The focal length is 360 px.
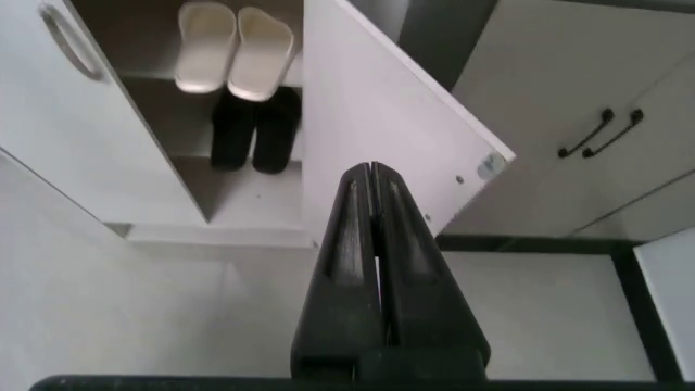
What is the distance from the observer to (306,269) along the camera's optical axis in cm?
104.1

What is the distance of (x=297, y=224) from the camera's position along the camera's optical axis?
0.95m

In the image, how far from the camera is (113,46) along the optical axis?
1.953 feet

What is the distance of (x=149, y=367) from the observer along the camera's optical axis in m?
0.93

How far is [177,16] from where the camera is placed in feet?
2.11

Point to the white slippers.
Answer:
(235, 49)

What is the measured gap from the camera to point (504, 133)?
553mm

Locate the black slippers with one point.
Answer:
[277,133]

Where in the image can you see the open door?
(379, 109)

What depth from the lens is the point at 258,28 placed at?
22.63 inches

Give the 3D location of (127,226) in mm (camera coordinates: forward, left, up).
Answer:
(1049, 641, -100)

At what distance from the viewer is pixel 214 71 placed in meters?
0.56
